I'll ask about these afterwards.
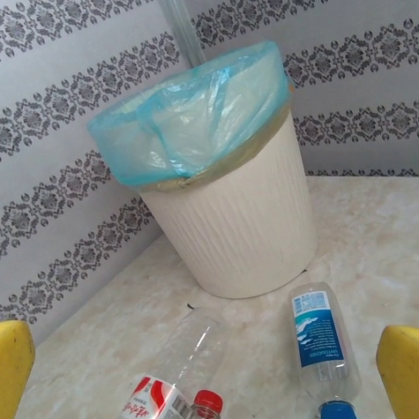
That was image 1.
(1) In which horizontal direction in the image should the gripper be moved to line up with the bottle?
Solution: Right.
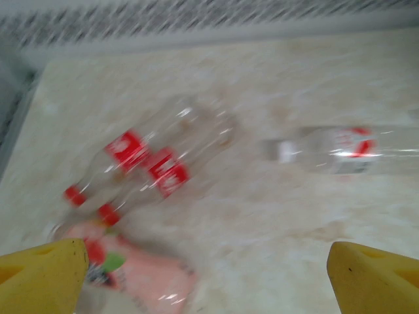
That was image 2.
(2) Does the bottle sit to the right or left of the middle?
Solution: Right.
